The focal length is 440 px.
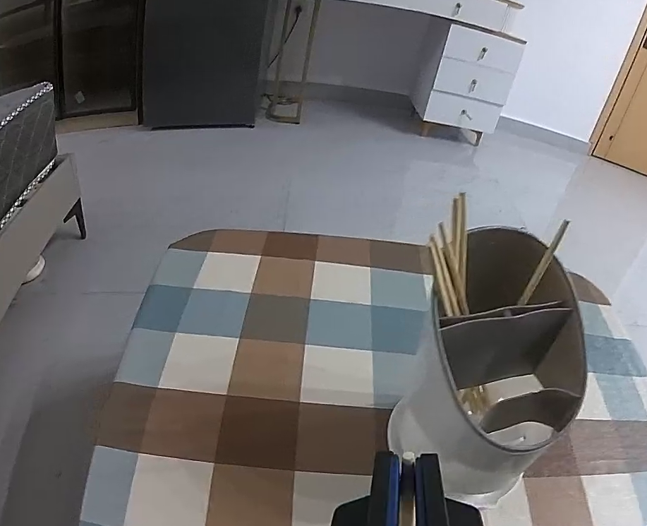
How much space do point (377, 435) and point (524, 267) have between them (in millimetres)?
178

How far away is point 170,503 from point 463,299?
0.250 meters

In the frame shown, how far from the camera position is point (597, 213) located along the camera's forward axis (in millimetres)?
1632

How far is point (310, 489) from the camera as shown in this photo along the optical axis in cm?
28.9

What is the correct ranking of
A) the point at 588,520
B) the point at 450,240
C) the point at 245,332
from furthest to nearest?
1. the point at 245,332
2. the point at 588,520
3. the point at 450,240

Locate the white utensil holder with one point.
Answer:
(496, 437)

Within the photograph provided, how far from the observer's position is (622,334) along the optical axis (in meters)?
0.467

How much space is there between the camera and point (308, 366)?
1.256 ft

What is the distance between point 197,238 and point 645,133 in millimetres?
2912

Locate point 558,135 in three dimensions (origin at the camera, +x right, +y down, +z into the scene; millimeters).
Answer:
(1356, -843, 2297)

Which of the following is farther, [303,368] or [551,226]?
[551,226]

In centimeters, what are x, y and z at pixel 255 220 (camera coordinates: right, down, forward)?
(-19.3, -12.2, 121.4)

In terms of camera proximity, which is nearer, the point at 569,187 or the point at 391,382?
the point at 391,382

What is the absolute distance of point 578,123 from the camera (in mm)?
2254

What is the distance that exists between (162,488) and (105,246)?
0.952 meters

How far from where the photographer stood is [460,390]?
0.908 feet

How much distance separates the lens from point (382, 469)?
10.2cm

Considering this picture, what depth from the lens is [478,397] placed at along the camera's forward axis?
0.294 m
